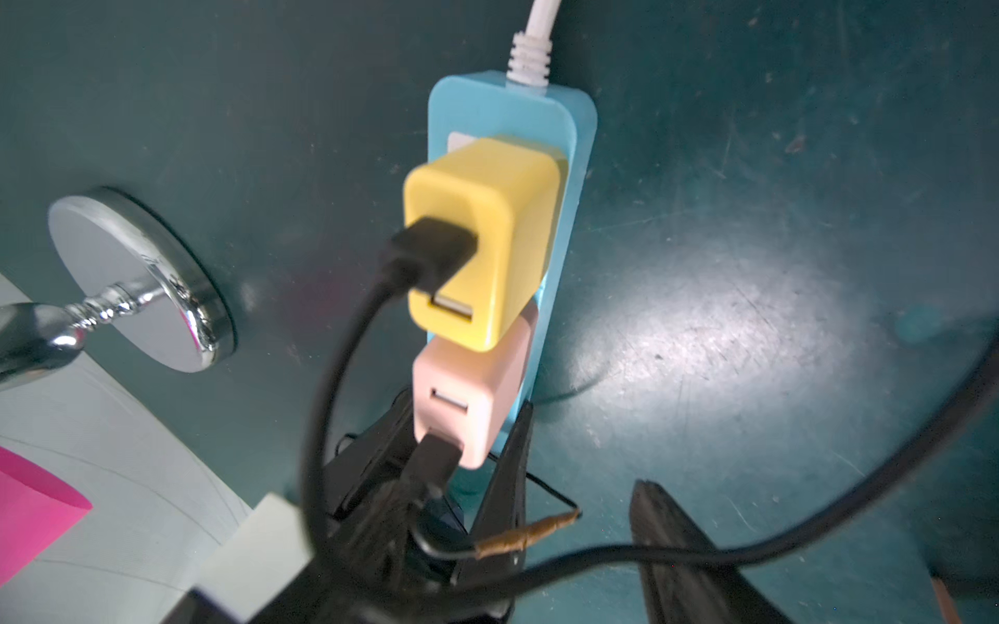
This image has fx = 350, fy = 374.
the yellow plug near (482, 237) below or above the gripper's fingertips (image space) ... above
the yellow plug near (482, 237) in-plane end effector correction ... left 0.6 centimetres and up 6.4 centimetres
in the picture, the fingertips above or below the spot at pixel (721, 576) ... above
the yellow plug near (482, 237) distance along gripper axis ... 2.3 centimetres
